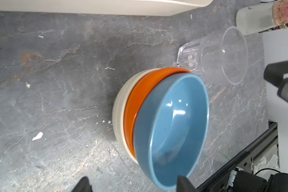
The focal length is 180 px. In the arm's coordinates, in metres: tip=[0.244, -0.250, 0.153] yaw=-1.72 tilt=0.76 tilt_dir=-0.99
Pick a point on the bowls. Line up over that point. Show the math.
Bowls: pixel (169, 126)
Spot straight below the gripper: (61, 128)
Gap right in the picture ≈ 0.124 m
Gap up in the picture ≈ -0.004 m
Picture right, in the arm's axes = (cos(yaw), sin(yaw)) = (cos(-1.72), sin(-1.72)) = (-0.149, -0.989)
Picture up, in the arm's axes = (-sin(yaw), cos(yaw)) = (0.989, -0.149)
Move = gap right * picture right + gap up * picture up = 0.124 * (-0.149, -0.989) + (-0.004) * (0.989, -0.149) = (-0.022, -0.122) m
Goal = tip + move = (0.244, -0.250) + (-0.022, -0.122) = (0.222, -0.372) m
Distance to move = sqrt((-0.022)^2 + (-0.122)^2) = 0.124 m
Lined up before moving (within 0.02 m)? 0.124 >= 0.02, so no
